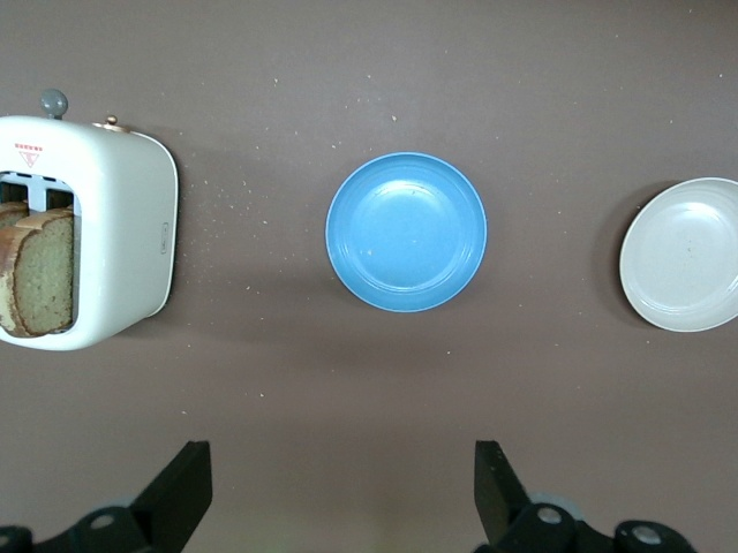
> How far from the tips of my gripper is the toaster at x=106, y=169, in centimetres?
37.9
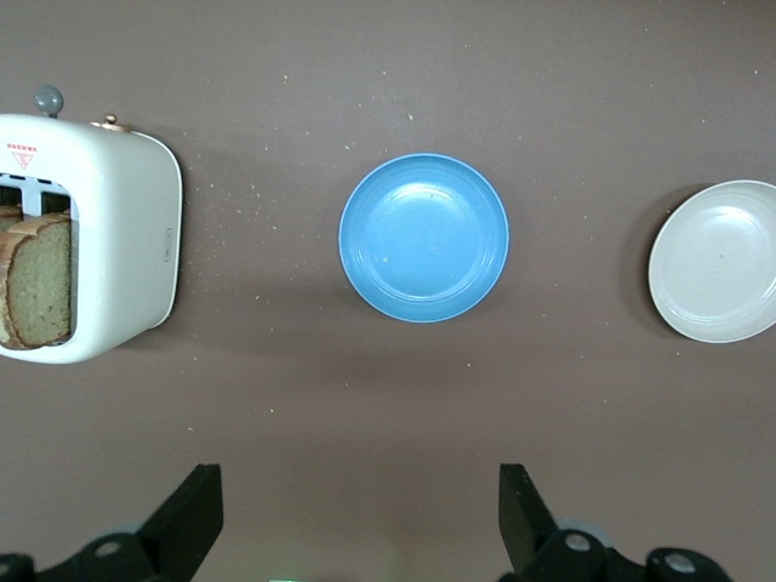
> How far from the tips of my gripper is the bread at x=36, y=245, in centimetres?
36.2
